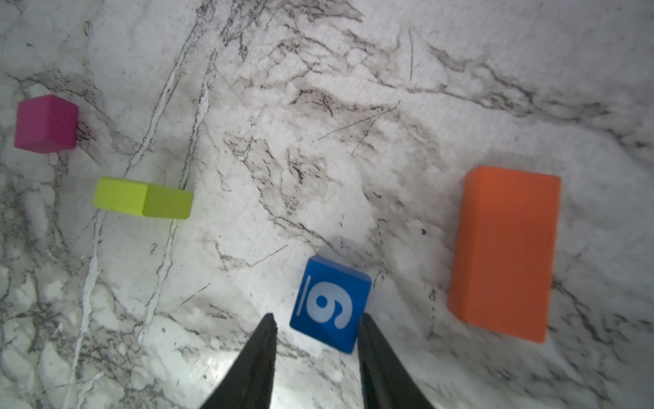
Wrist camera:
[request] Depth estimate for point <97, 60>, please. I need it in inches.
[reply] Approximately 6.5 in.
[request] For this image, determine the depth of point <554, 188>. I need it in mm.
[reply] Approximately 89 mm.
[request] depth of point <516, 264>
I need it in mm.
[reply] Approximately 88 mm.
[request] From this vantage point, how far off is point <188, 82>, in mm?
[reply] Approximately 147 mm.
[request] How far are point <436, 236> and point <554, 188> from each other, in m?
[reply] Approximately 0.046 m.
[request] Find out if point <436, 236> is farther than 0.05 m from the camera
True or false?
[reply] True.
